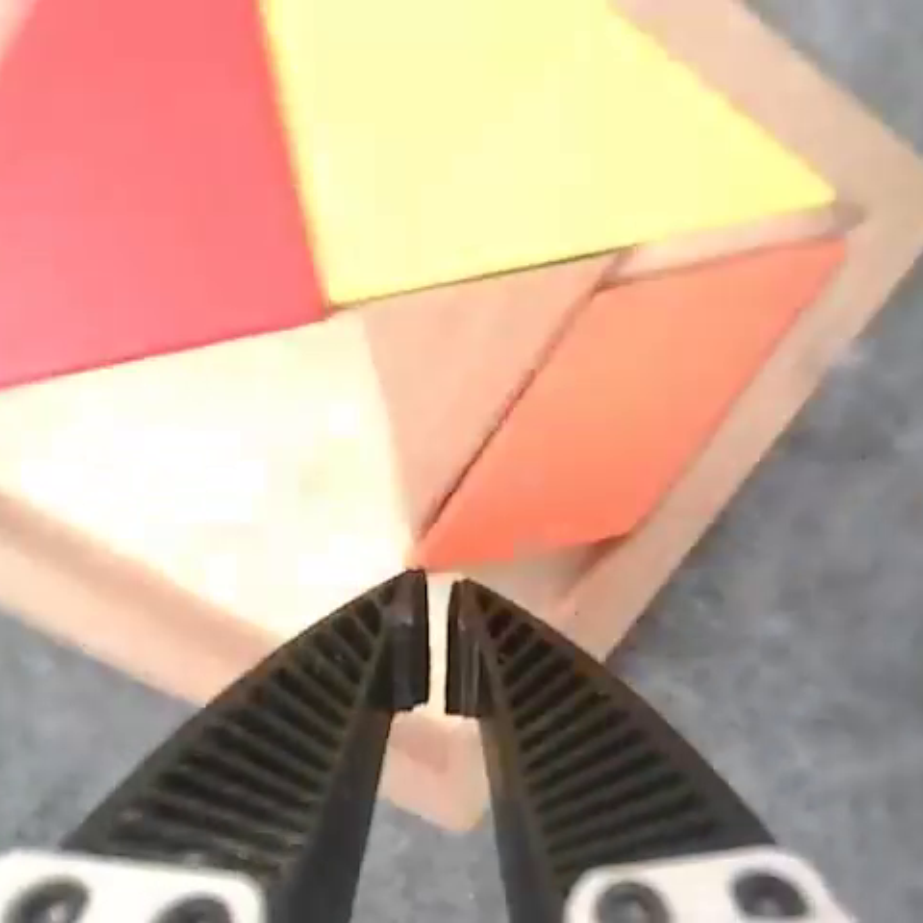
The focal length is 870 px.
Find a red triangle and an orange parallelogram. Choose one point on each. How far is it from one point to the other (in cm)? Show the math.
Red triangle: at (100, 193), depth ≈ 11.2 cm
Orange parallelogram: at (637, 404), depth ≈ 12.6 cm
Difference across the image ≈ 7.6 cm
Depth difference = 12.6 - 11.2 = 1.4 cm
Distance = √(difference across the image² + depth difference²) = √(7.6² + 1.4²) = 7.7 cm
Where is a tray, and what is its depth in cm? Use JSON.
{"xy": [887, 193], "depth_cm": 12.1}
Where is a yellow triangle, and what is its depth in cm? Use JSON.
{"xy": [502, 135], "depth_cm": 11.4}
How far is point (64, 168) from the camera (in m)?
0.110
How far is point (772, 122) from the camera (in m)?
0.117
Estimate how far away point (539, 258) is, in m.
0.119
